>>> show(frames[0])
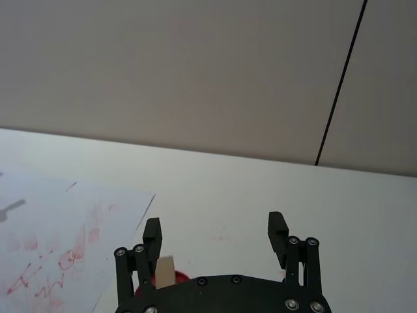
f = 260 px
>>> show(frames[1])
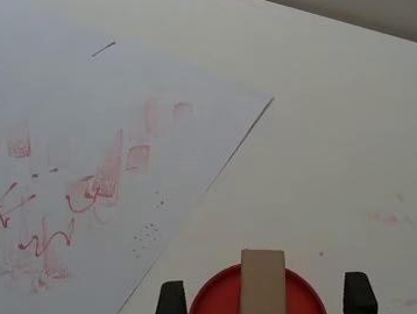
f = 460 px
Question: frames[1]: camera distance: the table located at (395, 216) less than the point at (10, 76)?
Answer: yes

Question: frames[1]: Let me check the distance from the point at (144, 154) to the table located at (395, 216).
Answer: roughly 151 mm

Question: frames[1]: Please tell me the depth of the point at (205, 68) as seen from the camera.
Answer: roughly 314 mm

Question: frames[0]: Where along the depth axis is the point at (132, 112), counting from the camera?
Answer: roughly 469 mm

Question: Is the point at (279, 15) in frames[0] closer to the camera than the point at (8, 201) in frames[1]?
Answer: no

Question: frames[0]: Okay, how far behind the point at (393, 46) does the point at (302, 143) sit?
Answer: roughly 109 mm

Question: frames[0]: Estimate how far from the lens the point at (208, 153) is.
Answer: roughly 445 mm

